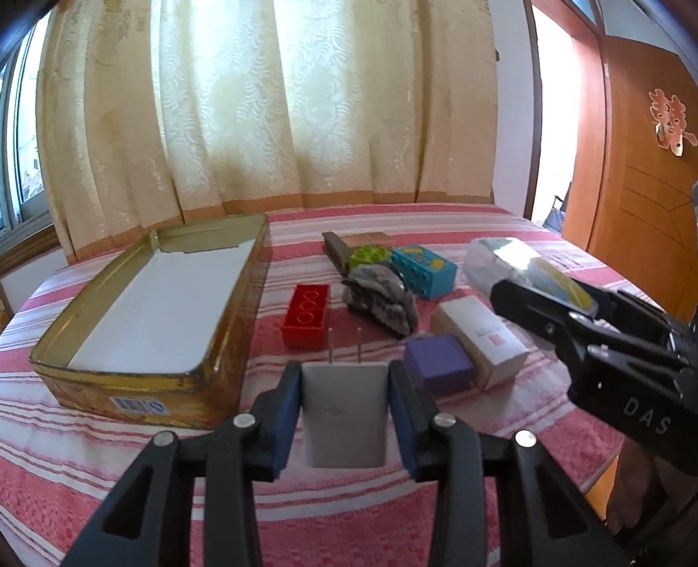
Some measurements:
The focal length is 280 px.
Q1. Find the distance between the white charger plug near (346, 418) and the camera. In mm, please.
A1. Around 104 mm.

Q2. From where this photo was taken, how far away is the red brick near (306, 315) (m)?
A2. Depth: 0.21 m.

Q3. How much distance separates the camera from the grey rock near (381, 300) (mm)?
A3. Roughly 208 mm.

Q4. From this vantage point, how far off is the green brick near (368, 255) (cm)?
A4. Somewhere near 27 cm.

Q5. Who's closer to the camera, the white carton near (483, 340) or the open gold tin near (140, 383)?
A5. The open gold tin is nearer the lens.

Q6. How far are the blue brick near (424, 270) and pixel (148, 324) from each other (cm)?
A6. Roughly 28 cm in a straight line.

